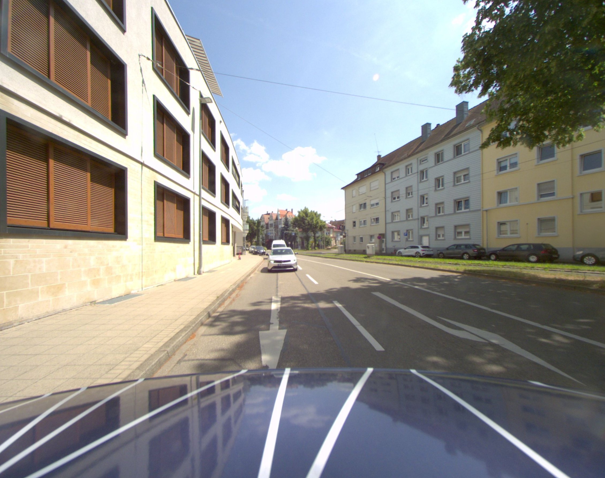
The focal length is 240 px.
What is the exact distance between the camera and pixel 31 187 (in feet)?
14.7

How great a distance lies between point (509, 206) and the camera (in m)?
23.8

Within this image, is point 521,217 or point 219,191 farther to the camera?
point 521,217

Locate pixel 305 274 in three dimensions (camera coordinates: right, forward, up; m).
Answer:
(0.12, 13.08, -1.94)

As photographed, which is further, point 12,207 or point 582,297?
point 582,297

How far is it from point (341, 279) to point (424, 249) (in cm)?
2010

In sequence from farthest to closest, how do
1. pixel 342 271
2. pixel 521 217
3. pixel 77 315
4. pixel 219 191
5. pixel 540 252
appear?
pixel 521 217 > pixel 540 252 > pixel 219 191 > pixel 342 271 > pixel 77 315

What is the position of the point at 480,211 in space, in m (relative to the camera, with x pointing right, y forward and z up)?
(18.09, 26.19, 2.76)

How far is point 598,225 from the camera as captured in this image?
18.9m

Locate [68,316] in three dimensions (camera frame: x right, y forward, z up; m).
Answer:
(-5.05, 4.88, -1.67)

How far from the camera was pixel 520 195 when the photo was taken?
2300 centimetres

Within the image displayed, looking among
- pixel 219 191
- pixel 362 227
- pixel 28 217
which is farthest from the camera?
pixel 362 227

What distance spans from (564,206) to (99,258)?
2940cm

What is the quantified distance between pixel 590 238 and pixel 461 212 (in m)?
9.96

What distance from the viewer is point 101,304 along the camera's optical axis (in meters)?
5.84

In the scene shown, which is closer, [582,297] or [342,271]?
[582,297]

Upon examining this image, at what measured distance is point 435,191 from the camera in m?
31.3

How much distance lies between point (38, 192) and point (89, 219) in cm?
130

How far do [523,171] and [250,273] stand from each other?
25428 millimetres

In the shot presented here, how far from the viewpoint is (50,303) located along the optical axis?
4.56 meters

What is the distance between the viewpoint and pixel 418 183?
111 ft

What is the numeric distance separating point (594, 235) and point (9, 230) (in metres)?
30.3

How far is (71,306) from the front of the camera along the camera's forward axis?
16.3ft
